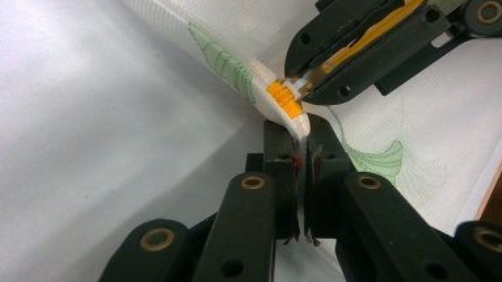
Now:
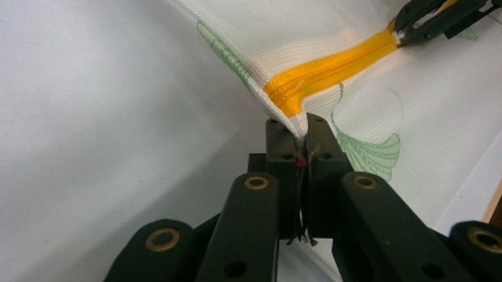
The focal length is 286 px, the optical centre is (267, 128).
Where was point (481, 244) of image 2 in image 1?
on the gripper
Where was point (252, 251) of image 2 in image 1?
on the gripper
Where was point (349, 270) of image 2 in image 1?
on the gripper
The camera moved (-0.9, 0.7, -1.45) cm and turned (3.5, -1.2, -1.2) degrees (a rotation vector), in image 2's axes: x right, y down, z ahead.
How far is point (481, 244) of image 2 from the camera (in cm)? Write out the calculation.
Same point in image 1: it moves with the camera, so can't triangulate
Estimated depth ≈ 5.5 cm
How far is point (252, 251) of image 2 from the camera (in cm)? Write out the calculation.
Same point in image 1: it moves with the camera, so can't triangulate
Estimated depth ≈ 5.2 cm
